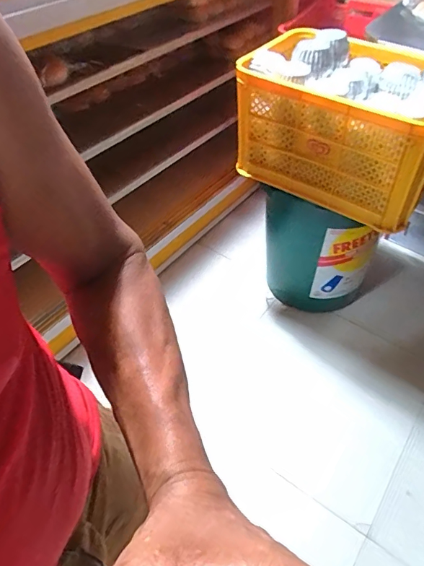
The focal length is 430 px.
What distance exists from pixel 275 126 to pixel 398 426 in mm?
927

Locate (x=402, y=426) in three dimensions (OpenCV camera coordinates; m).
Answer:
(0.566, 0.424, 1.250)

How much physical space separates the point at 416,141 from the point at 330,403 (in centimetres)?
84.6

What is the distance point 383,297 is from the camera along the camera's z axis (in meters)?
1.519

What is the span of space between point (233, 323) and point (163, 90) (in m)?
0.857

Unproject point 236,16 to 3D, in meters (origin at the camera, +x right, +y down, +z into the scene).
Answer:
(0.088, -0.930, 1.461)

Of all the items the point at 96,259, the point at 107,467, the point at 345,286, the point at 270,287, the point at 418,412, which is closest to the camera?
the point at 96,259

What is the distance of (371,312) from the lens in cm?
147.3

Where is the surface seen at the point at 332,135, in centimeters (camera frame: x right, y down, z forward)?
(27.2, -33.5, 94.1)

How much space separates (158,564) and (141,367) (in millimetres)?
136

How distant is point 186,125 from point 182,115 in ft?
0.125

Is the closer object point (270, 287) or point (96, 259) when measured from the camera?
point (96, 259)

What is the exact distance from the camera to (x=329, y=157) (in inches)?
38.74

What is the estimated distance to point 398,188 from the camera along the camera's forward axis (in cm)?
93.4

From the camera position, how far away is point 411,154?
85.8 cm

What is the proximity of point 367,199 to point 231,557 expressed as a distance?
928 millimetres

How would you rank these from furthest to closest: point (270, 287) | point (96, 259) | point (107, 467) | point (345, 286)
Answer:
point (270, 287), point (345, 286), point (107, 467), point (96, 259)

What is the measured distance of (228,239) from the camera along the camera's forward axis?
1.677 metres

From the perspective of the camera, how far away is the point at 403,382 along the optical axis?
4.363 ft

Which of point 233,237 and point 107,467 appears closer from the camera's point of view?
point 107,467

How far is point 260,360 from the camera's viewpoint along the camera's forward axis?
1.485 meters

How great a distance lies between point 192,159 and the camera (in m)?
2.200

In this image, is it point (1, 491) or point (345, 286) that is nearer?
point (1, 491)
